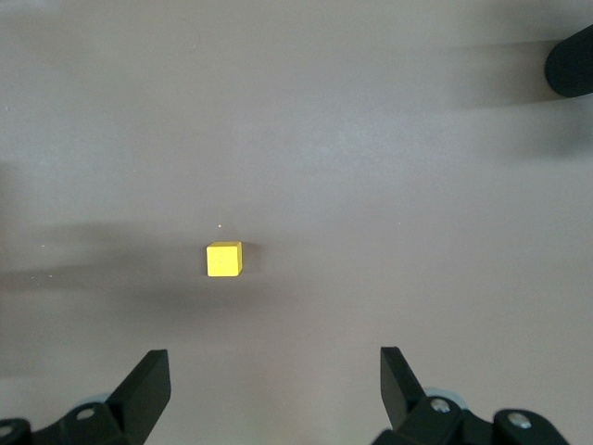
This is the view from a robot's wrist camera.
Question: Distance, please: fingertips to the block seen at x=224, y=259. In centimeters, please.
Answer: 41.6 cm

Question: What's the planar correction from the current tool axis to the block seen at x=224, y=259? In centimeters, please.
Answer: 10.2 cm left / 4.2 cm down

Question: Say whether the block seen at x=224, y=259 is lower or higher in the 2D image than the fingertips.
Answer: higher

